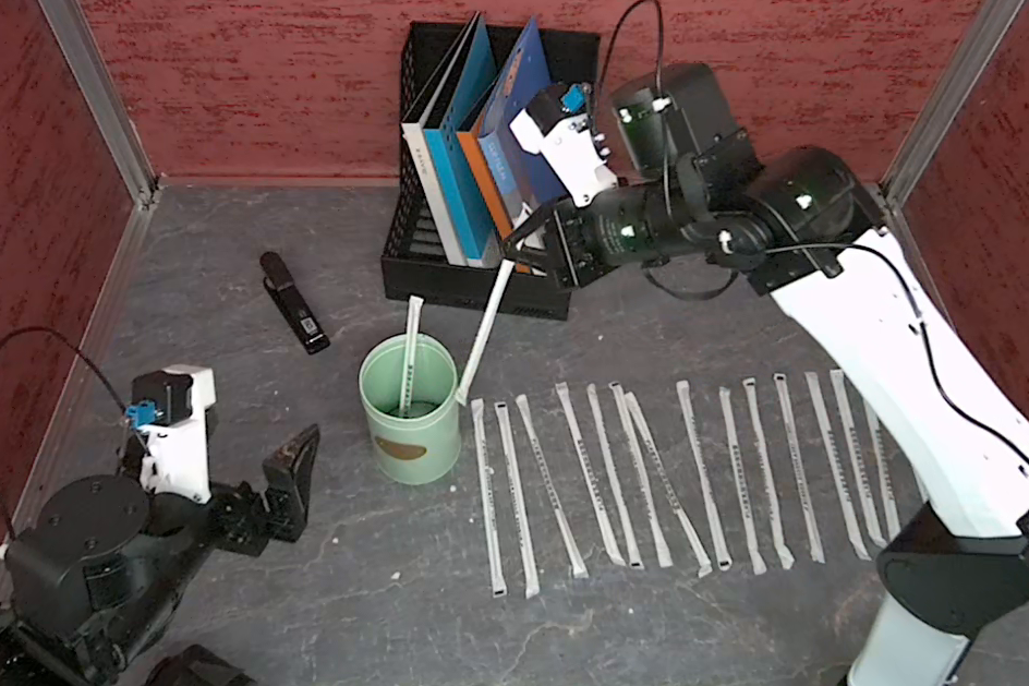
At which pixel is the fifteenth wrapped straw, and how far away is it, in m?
(494, 546), 0.878 m
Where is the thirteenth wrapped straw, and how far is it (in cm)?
(572, 550), 87.3 cm
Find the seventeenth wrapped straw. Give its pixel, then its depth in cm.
(416, 304), 85.4 cm
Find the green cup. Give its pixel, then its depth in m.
(418, 448), 0.859 m
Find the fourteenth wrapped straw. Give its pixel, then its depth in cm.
(525, 566), 86.1 cm
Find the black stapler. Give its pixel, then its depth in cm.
(279, 281), 106.9 cm
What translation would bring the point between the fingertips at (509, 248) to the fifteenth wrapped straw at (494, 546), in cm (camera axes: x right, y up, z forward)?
-1.1, -33.0, 20.8
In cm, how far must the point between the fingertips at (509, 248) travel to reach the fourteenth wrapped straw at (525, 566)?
39.5
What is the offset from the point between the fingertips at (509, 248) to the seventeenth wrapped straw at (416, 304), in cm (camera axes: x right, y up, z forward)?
-9.5, -5.9, 18.4
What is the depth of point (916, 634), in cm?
55.4
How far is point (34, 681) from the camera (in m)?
0.442
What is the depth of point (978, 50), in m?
1.057
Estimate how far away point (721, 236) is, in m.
0.468
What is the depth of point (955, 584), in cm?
46.7
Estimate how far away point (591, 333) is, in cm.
105.8
